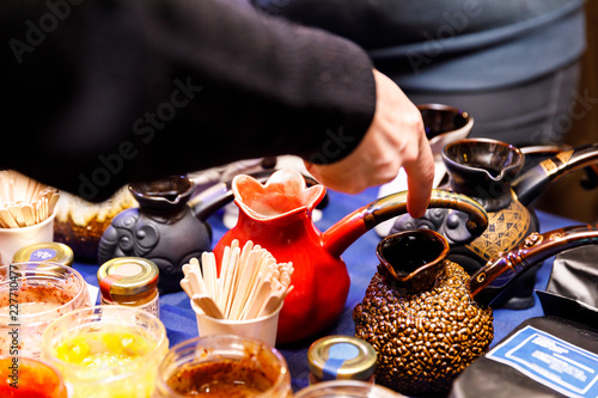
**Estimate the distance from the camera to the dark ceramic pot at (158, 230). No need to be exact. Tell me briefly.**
811 mm from the camera.

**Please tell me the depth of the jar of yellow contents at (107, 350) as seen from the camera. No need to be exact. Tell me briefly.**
Its depth is about 663 mm.

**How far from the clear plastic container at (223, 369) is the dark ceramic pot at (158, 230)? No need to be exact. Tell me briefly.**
About 220 mm.

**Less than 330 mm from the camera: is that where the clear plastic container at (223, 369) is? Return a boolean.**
false

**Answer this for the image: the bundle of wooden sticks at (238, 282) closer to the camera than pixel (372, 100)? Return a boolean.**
false

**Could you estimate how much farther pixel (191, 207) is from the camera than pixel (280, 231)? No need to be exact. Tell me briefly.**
That's about 109 mm.

